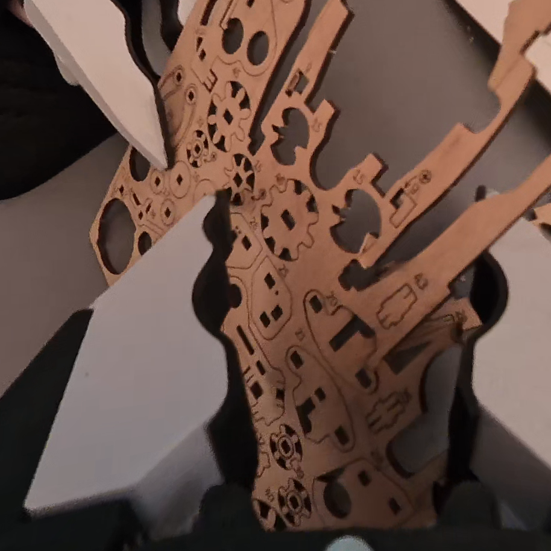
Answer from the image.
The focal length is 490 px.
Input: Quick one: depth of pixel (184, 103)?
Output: The camera is 0.170 m from pixel (184, 103).
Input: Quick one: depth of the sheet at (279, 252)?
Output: The camera is 0.142 m from the sheet at (279, 252).
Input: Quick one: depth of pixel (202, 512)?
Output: The camera is 0.064 m from pixel (202, 512).
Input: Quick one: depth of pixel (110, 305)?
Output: The camera is 0.098 m from pixel (110, 305).
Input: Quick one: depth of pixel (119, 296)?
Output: The camera is 0.099 m from pixel (119, 296).
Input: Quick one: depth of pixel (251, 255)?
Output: The camera is 0.153 m from pixel (251, 255).
